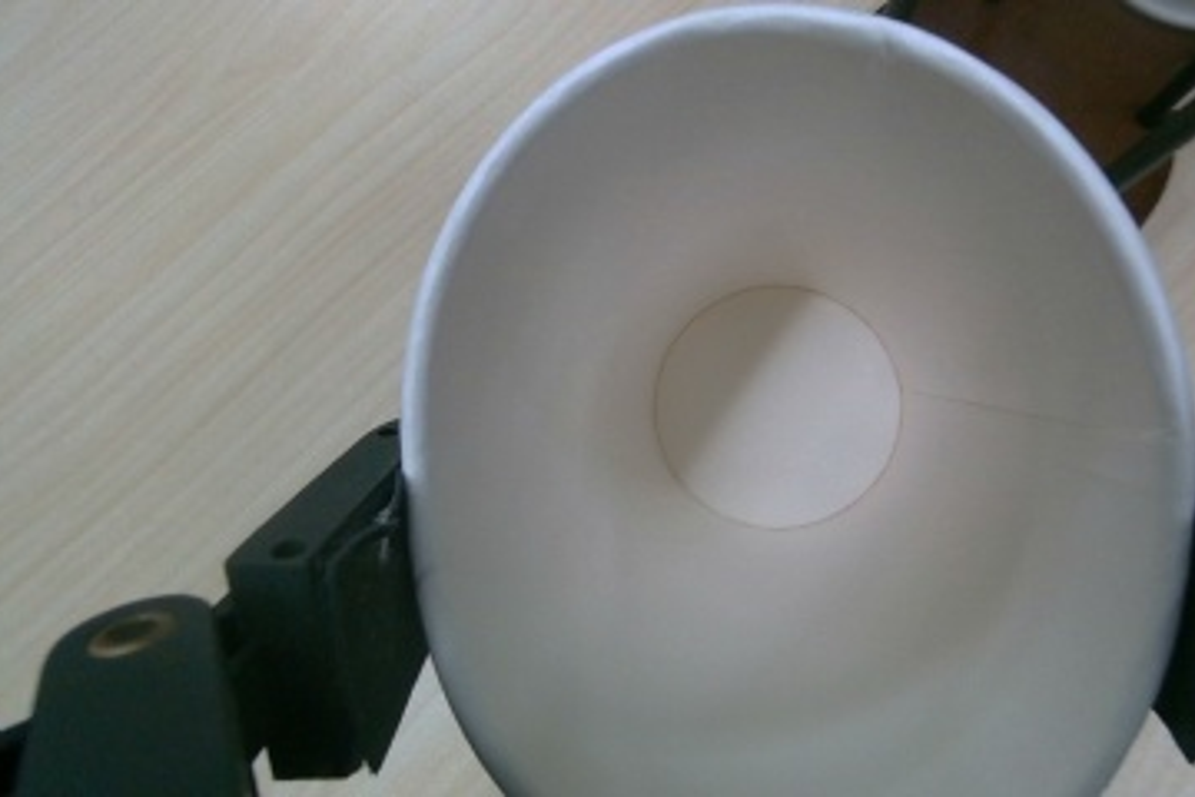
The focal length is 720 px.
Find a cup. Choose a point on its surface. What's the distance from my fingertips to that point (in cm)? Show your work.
Where the fingertips would meet: at (742, 446), depth ≈ 11.4 cm
Cup: at (798, 413), depth ≈ 14.7 cm
Forward = object depth - fingertip depth = 14.7 - 11.4 = 3.3 cm
Right of the fingertips ≈ 1.4 cm
Down from the fingertips ≈ -0.5 cm
Total distance = √(forward² + right² + down²) = √(3.3² + 1.4² + (-0.5)²) = 3.6 cm
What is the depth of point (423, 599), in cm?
7.7
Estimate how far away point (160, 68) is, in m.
0.248
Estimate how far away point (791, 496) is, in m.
0.149
